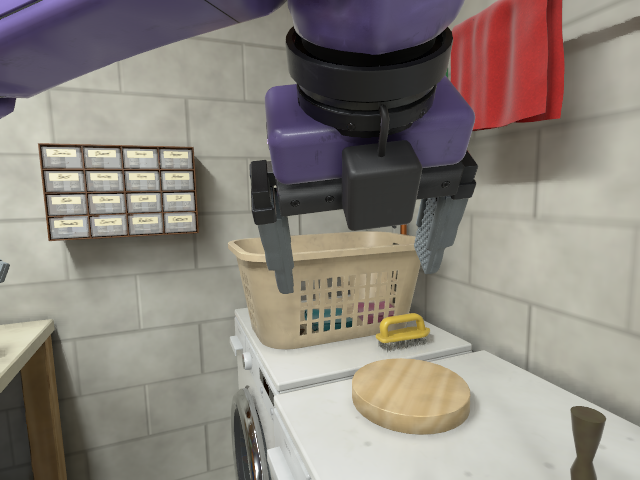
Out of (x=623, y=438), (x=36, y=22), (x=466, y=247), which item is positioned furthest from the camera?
(x=466, y=247)

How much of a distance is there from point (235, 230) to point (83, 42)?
126.4cm

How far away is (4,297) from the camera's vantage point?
1.18 meters

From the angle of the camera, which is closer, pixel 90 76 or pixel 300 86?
pixel 300 86

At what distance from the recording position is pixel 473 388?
807 millimetres

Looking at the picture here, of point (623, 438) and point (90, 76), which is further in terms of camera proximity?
point (90, 76)

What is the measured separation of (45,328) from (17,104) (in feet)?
2.22

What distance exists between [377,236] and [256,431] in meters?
0.75

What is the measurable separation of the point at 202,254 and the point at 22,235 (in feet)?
1.77

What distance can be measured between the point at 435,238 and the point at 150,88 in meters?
1.30

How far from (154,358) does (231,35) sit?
117.6 cm

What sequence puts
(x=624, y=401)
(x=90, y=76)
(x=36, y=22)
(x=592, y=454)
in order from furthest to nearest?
(x=90, y=76)
(x=624, y=401)
(x=592, y=454)
(x=36, y=22)

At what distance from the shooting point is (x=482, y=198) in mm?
1016

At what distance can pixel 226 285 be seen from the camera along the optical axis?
1.43 m

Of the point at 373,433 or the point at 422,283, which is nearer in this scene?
the point at 373,433

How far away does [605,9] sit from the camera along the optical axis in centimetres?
70.8

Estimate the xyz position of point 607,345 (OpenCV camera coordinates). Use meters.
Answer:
(0.561, 0.206, 0.743)

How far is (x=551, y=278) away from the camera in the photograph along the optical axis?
84.4 centimetres

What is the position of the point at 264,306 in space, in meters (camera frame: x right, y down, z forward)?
(-0.145, 0.174, 0.994)

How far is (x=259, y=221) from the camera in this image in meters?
0.21

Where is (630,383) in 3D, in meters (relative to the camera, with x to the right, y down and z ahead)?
(0.579, 0.267, 0.709)

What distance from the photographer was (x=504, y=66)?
29.12 inches

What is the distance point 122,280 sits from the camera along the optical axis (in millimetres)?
1295
